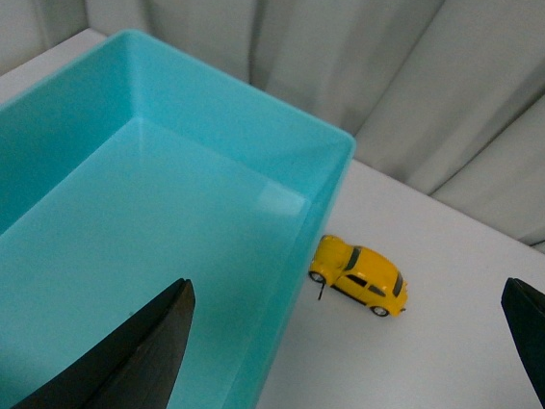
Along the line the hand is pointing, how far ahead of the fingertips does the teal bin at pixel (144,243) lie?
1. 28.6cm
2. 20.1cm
2
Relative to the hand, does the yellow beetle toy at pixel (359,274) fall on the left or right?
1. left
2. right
2
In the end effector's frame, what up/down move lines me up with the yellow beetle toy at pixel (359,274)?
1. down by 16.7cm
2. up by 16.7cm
1
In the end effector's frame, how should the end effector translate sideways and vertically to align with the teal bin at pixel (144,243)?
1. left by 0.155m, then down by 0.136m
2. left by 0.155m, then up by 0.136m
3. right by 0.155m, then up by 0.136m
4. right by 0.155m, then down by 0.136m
1
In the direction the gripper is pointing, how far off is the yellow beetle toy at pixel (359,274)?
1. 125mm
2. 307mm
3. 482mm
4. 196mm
4
